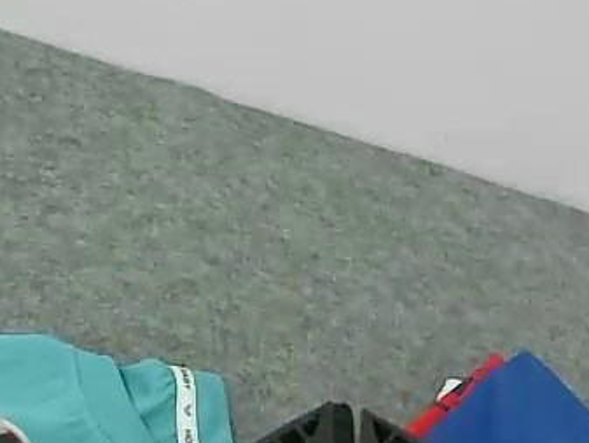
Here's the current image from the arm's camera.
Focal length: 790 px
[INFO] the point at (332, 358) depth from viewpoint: 479 mm
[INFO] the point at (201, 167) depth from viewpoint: 557 mm
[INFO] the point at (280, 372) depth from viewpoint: 456 mm
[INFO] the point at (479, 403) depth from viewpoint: 426 mm
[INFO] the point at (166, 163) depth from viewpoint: 546 mm
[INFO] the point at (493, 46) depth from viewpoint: 600 mm
